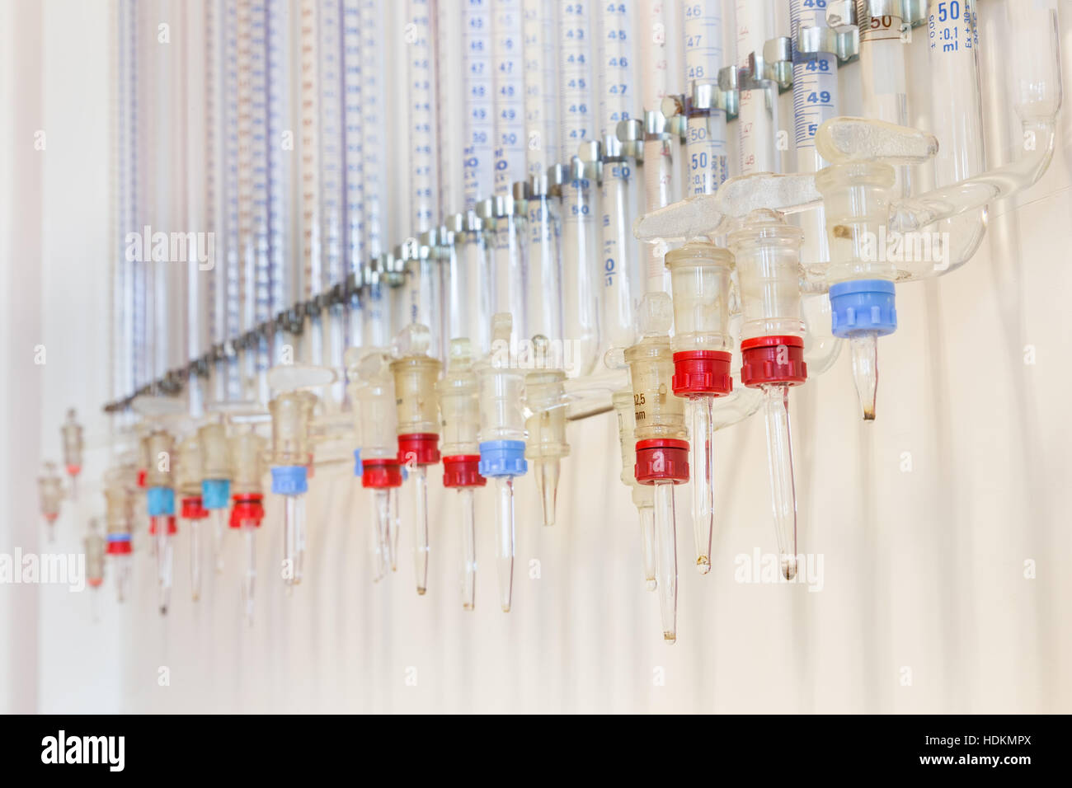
Operator: Tell me the distance from the viewpoint to the burette outflow nozzle near (774, 352). (Unit: centimeters)
Robot: 51.8 centimeters
Operator: Give the 3D distance separating point (927, 537) and the burette outflow nozzle near (774, 352). (Unit: centimeters)
Robot: 10.1 centimeters
Operator: Give an estimate of the distance between point (507, 266) and point (892, 546). (Unit: centimeters)
Robot: 19.8 centimeters
Operator: Which is the more distant of point (927, 537) and point (507, 266)?
Robot: point (507, 266)
